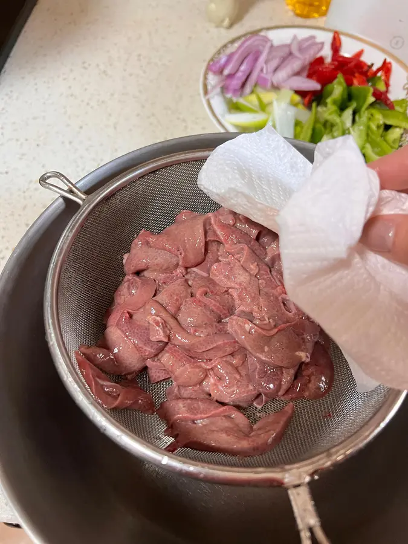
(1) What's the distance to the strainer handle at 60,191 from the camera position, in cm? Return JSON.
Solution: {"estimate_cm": 31.5}
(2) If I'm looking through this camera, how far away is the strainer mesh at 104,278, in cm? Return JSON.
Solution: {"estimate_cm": 34.0}
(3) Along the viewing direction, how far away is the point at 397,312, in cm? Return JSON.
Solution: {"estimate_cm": 24.3}
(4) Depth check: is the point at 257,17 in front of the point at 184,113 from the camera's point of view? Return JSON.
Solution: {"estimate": false}
